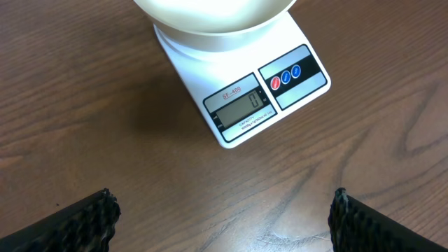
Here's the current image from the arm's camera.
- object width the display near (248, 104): 1.9 cm
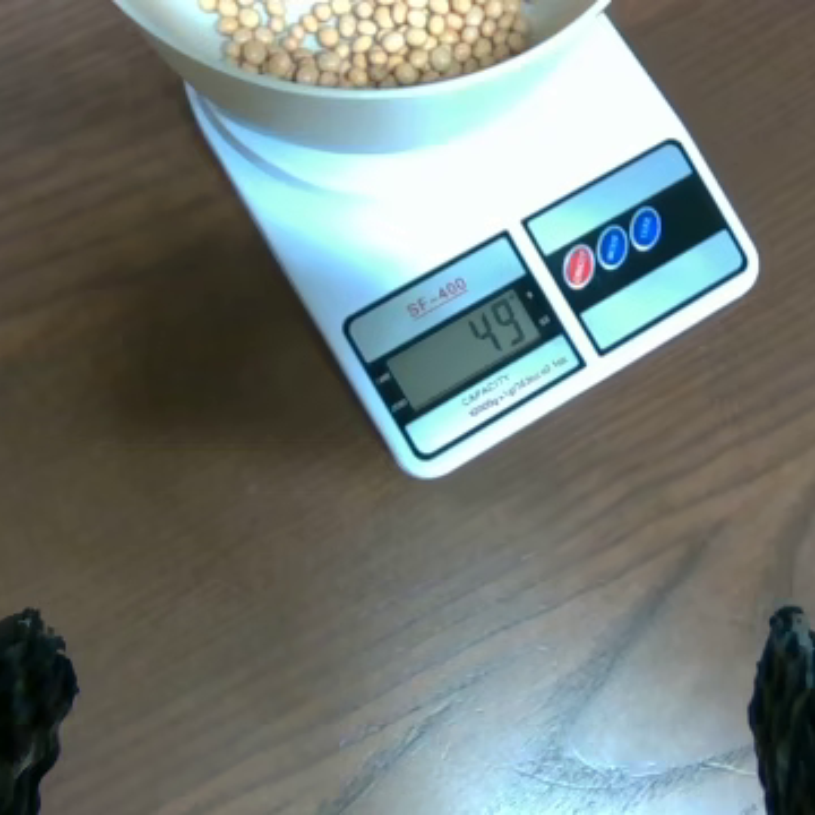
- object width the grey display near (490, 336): 2.0 cm
